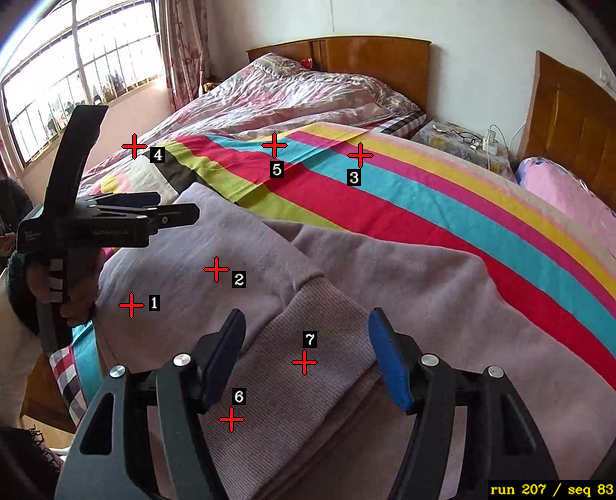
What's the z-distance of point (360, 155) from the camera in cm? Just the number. 32.7
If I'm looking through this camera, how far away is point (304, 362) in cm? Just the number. 11.8
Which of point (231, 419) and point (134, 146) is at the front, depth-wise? point (231, 419)
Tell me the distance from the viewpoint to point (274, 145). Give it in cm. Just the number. 37.4
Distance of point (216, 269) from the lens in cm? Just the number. 16.6
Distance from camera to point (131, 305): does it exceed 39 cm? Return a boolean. False
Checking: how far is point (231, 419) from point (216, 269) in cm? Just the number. 10.5
